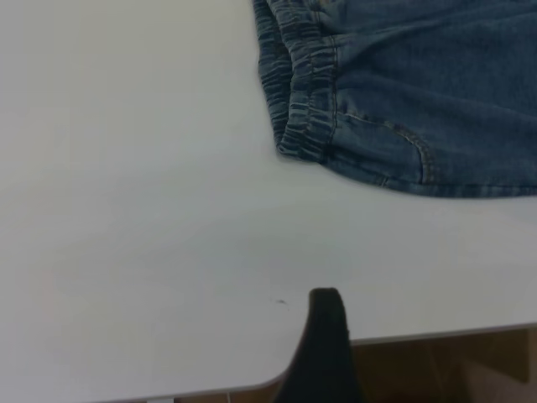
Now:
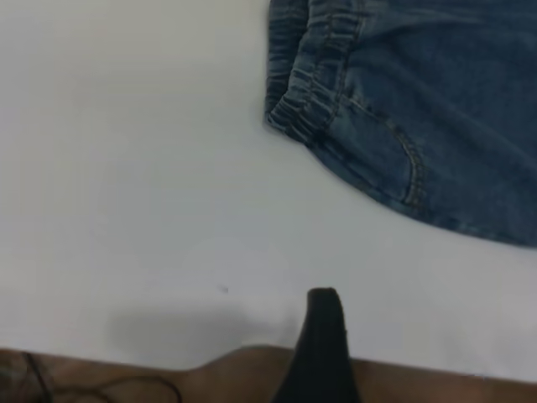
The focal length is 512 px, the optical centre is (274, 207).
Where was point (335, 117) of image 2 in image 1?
[336, 129]
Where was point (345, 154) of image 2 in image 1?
[356, 158]
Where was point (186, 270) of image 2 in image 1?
[243, 289]
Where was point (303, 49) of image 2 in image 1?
[294, 88]
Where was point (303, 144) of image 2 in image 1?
[317, 163]
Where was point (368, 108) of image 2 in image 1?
[365, 118]
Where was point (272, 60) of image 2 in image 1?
[271, 105]
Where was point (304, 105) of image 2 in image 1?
[307, 126]
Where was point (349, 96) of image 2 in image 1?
[344, 111]
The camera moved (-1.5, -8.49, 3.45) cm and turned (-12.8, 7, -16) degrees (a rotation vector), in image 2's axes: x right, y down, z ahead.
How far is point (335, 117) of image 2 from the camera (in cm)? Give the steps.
In image 1: (336, 129)
Lens distortion: small
With the camera's turn undone = (336, 129) rotated by (12.8, -7, 16) degrees = (312, 21)
Parallax in y = 21 − 117 = -96 px
Pixels from centre = 21 − 207 = -186 px
Depth = (focal length × move down − pixels from centre × move ahead) ÷ parallax = (512 × (-8.49) − (-186) × 3.45) ÷ (-96) = (-4346.88 − (-641.7)) ÷ (-96) = -3705.18 ÷ (-96) = 38.6 cm
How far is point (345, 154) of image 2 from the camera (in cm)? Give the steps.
In image 1: (356, 158)
Lens distortion: small
With the camera's turn undone = (356, 158) rotated by (12.8, -7, 16) degrees = (322, 58)
Parallax in y = 58 − 154 = -96 px
Pixels from centre = 58 − 207 = -149 px
Depth = (focal length × move down − pixels from centre × move ahead) ÷ parallax = (512 × (-8.49) − (-149) × 3.45) ÷ (-96) = (-4346.88 − (-514.05)) ÷ (-96) = -3832.83 ÷ (-96) = 39.9 cm
